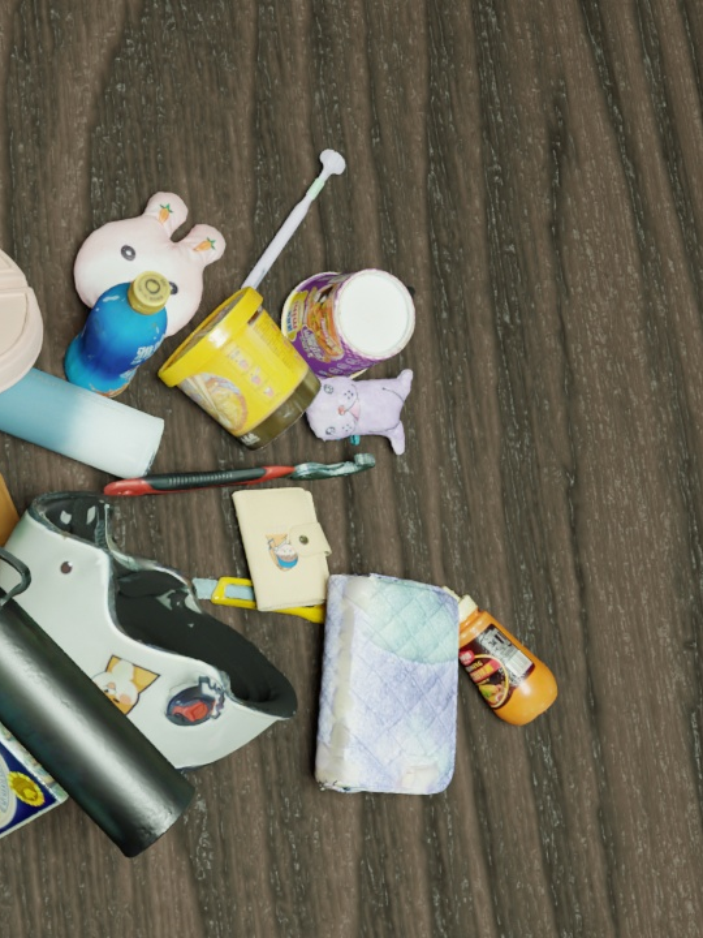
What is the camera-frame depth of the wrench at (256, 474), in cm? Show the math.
Edges: (102, 491), (376, 462)
Physical span parallel to the image plane ≈ 25.3 cm
Apparent span = √((376 - 102)² + (491 - 462)²) = 276 px
Focal length ≈ 1190 px
Distance = focal length · physical span / apparent span = 1190 · 25.3 / 276 = 109.1 cm
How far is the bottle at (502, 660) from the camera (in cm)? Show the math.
Edges: (458, 607), (556, 697)
Physical span parallel to the image plane ≈ 12.9 cm
Apparent span = √((556 - 458)² + (697 - 607)²) = 133 px
Distance = focal length · physical span / apparent span = 1190 · 12.9 / 133 = 115.4 cm
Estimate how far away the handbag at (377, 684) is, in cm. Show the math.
Edges: (395, 577), (383, 793)
Physical span parallel to the image plane ≈ 19.8 cm
Apparent span = √((395 - 383)² + (793 - 577)²) = 216 px
Distance = focal length · physical span / apparent span = 1190 · 19.8 / 216 = 109.1 cm
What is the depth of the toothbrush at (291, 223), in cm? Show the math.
Edges: (336, 150), (253, 288)
Physical span parallel to the image plane ≈ 16.2 cm
Apparent span = √((336 - 253)² + (288 - 150)²) = 161 px
Distance = focal length · physical span / apparent span = 1190 · 16.2 / 161 = 119.7 cm
